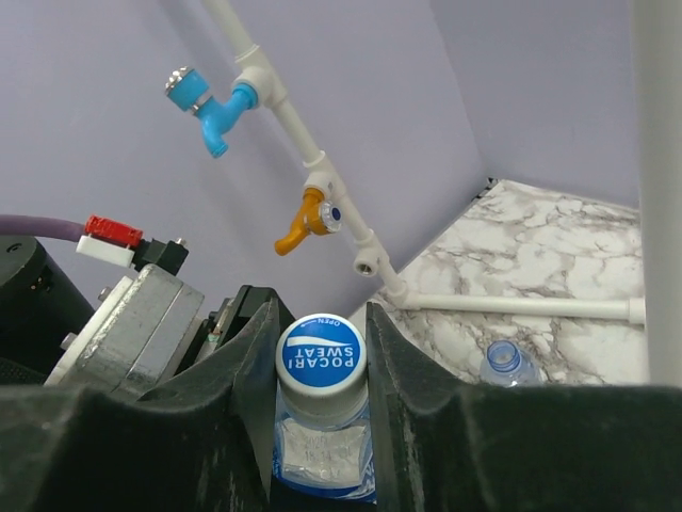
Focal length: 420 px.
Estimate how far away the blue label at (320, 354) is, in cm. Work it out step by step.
Physical span: about 2.1 cm
Opposite edges: (320, 318), (320, 386)
Span in the image = 386 - 318 = 68 px
Depth = focal length * physical span / span in the image = 420 * 2.1 / 68 = 13.0 cm
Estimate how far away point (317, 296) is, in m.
0.778
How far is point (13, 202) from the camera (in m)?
0.498
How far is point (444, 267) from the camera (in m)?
0.771
